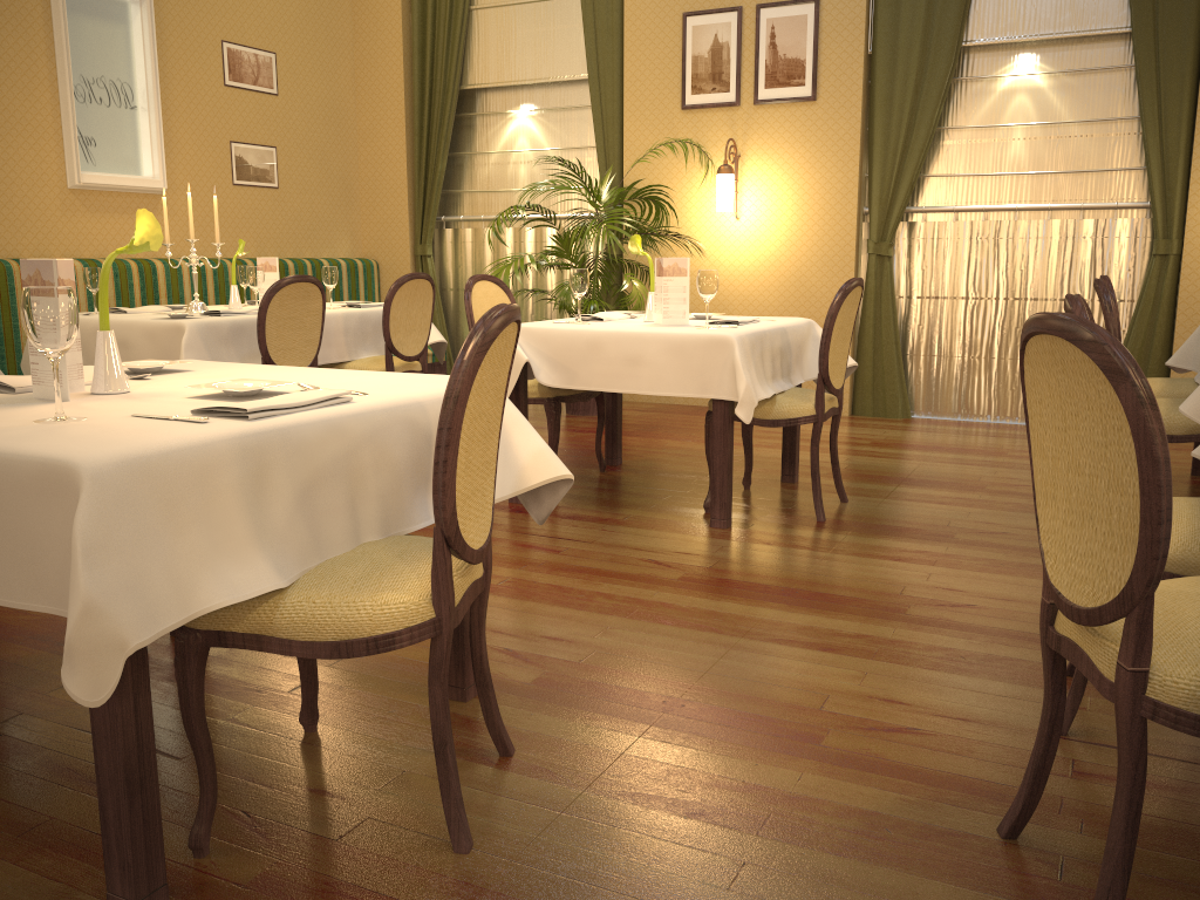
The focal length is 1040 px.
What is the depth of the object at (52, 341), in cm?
177.7
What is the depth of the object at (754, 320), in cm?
458.9
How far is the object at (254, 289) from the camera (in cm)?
521.2
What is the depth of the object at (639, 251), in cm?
451.1
